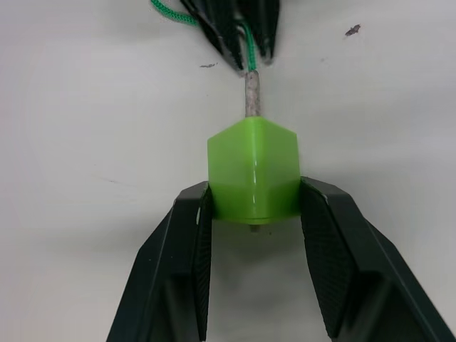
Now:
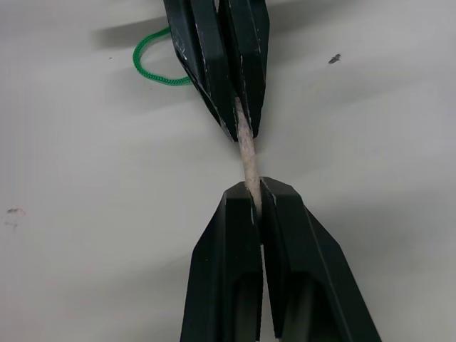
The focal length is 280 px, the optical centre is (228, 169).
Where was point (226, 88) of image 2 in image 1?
moved
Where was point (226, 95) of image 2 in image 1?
moved
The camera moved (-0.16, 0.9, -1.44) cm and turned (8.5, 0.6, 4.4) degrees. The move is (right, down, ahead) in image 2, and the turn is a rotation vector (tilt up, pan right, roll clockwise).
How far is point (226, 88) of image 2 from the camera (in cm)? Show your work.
Same point in image 1: it moved, so can't triangulate
Depth by eye ≈ 9.6 cm
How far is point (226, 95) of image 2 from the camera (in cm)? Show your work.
Same point in image 1: it moved, so can't triangulate
Depth by eye ≈ 9.6 cm
